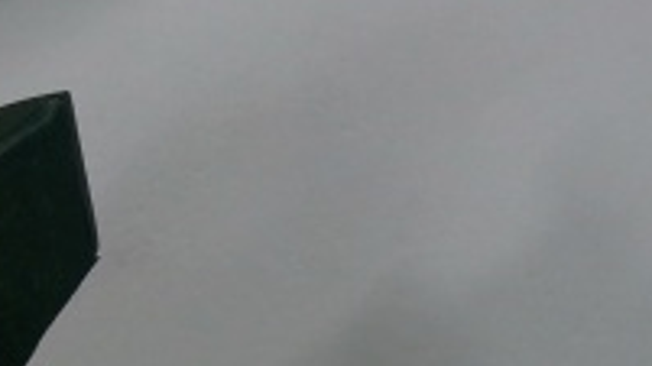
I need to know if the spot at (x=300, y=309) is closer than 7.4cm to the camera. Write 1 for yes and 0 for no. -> 0
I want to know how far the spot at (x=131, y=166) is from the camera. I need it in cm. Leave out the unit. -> 17.3
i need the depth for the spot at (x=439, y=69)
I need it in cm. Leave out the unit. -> 17.7
